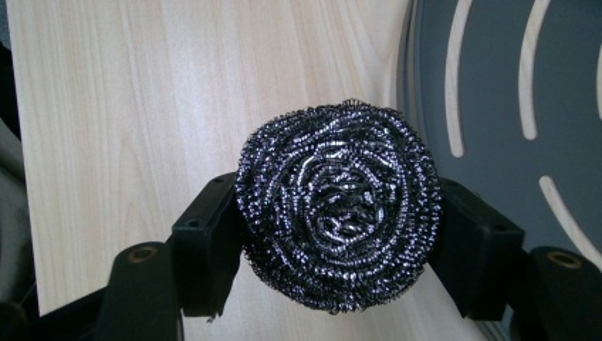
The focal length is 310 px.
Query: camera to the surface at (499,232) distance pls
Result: approx. 62 mm
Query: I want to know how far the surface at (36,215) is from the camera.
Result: approx. 195 mm
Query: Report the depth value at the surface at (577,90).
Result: approx. 170 mm
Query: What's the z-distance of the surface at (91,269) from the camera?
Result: approx. 189 mm
